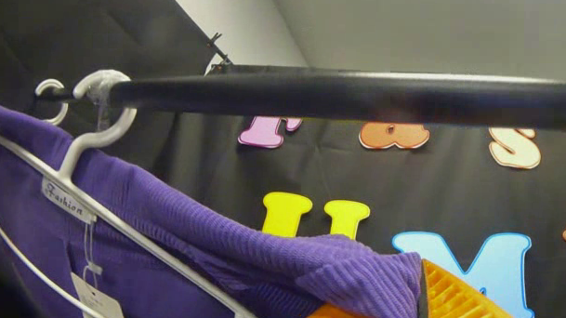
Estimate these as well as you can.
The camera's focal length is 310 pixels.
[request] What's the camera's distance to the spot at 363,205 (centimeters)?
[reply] About 75.4 cm.
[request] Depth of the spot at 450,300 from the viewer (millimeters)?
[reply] About 90 mm.
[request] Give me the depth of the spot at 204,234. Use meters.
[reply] About 0.137 m.
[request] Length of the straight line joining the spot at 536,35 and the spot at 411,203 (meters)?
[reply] About 2.025 m.
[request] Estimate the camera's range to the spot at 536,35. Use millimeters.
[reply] About 1415 mm.
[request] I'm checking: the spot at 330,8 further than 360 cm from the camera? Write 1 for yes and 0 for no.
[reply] 0
